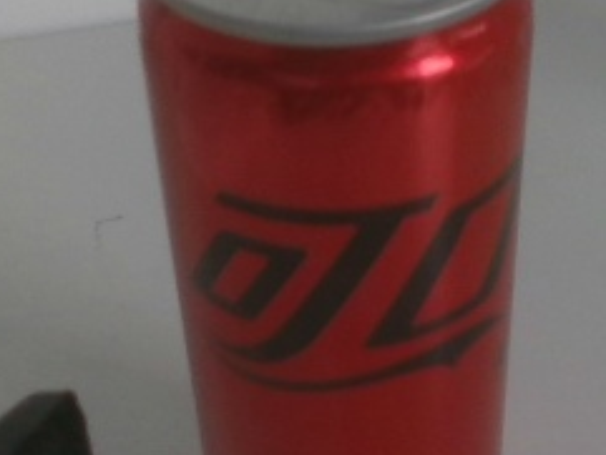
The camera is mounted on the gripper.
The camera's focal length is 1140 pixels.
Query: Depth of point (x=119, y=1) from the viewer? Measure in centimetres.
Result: 45.3 centimetres
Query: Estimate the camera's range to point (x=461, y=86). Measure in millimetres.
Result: 159 millimetres
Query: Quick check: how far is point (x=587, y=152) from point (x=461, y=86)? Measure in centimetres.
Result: 22.2 centimetres
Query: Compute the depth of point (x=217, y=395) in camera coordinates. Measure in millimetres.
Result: 193 millimetres
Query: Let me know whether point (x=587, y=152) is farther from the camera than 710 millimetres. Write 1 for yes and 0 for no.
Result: 0
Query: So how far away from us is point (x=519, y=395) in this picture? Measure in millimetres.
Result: 289 millimetres
